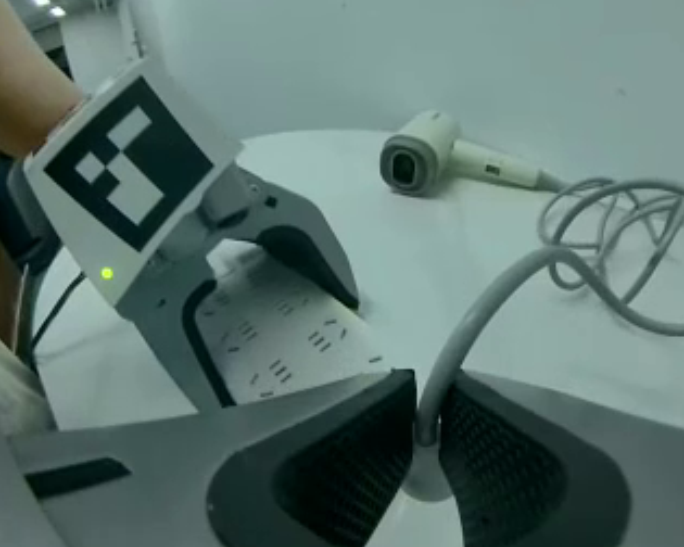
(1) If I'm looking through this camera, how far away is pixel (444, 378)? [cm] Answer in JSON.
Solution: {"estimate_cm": 10.1}
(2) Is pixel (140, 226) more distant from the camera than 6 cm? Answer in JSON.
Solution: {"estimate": true}
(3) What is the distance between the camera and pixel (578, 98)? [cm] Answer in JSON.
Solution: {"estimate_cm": 26.1}
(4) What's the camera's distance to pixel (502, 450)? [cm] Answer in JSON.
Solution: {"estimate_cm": 7.7}
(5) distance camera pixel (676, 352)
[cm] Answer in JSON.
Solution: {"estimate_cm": 16.0}
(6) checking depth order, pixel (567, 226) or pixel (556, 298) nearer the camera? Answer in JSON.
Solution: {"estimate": "pixel (556, 298)"}
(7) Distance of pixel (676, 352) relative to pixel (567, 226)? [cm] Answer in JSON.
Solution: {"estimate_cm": 15.6}
